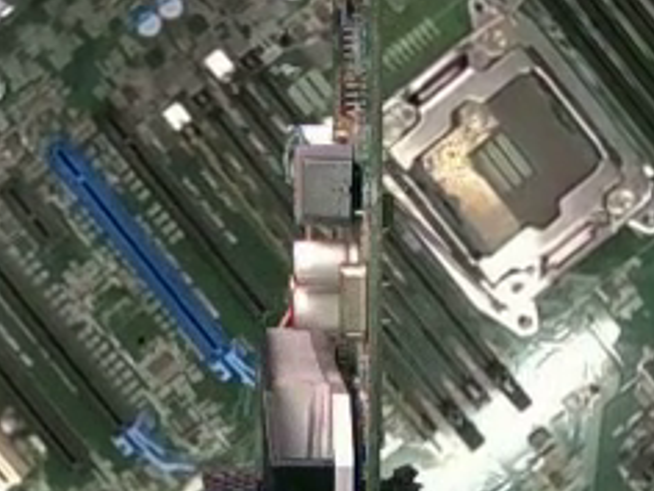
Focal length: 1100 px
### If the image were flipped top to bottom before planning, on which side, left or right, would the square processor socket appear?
Right

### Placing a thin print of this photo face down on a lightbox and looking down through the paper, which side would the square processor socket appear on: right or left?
Left

